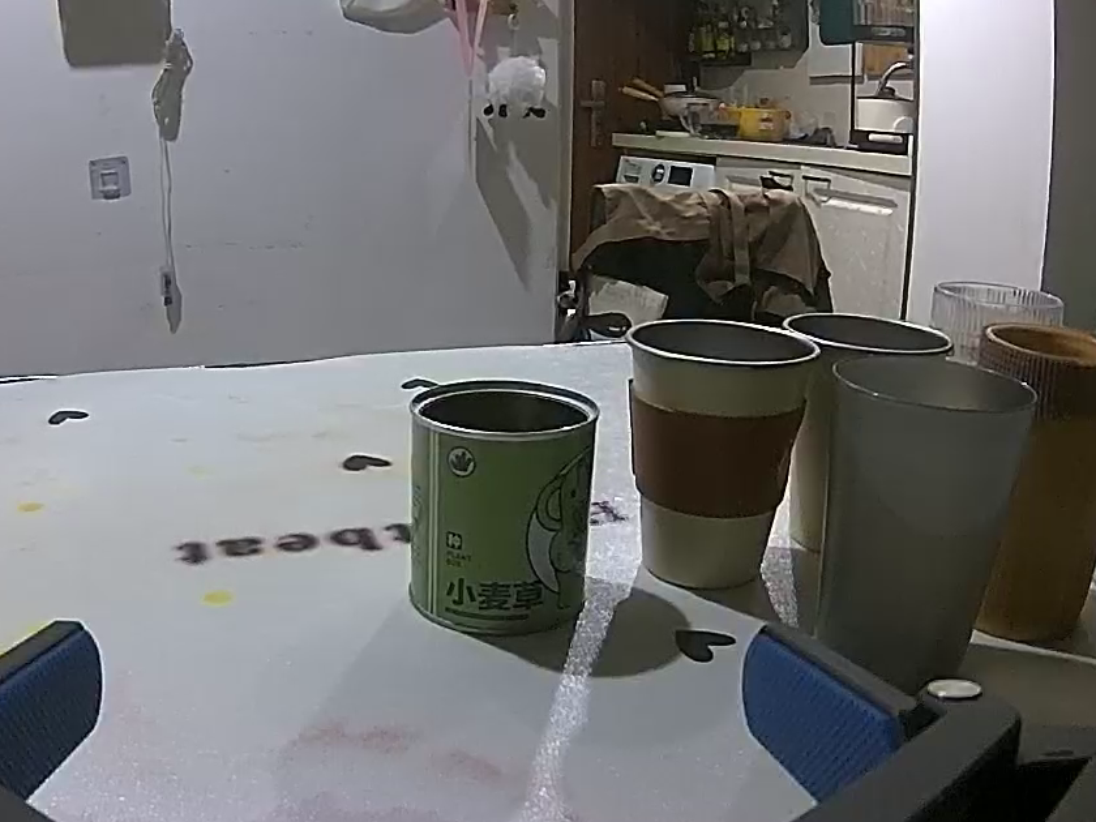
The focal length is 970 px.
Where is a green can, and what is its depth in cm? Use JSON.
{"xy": [500, 456], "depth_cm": 33.8}
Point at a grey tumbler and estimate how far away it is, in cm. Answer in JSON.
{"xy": [928, 444], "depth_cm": 27.0}
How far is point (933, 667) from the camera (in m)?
0.298
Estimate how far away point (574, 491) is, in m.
0.352
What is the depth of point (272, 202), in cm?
129.8
